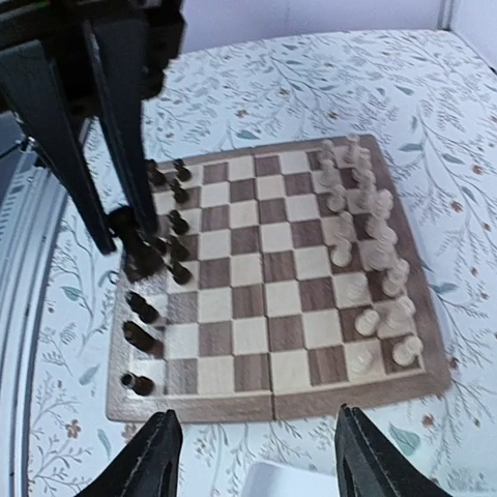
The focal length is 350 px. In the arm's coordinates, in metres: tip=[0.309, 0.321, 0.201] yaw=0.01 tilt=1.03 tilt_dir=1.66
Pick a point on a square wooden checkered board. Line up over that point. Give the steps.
Square wooden checkered board: pixel (260, 339)
Spot straight below the gripper: (290, 441)
Offset right in the picture: about -0.017 m
Offset up in the picture: about 0.082 m
Picture right, in the arm's axes = (cos(yaw), sin(yaw)) = (cos(0.01), sin(0.01)) = (1.000, 0.010)
Picture up, in the arm's axes = (-sin(yaw), cos(yaw)) = (-0.010, 1.000)
Move = offset right * picture right + offset up * picture up = -0.017 * (1.000, 0.010) + 0.082 * (-0.010, 1.000) = (-0.018, 0.082) m
New position = tip + move = (0.309, 0.321) + (-0.018, 0.082) = (0.291, 0.403) m
Length of the move = sqrt((-0.018)^2 + 0.082^2) = 0.084 m
Already lined up (within 0.02 m)? 0.084 >= 0.02, so no
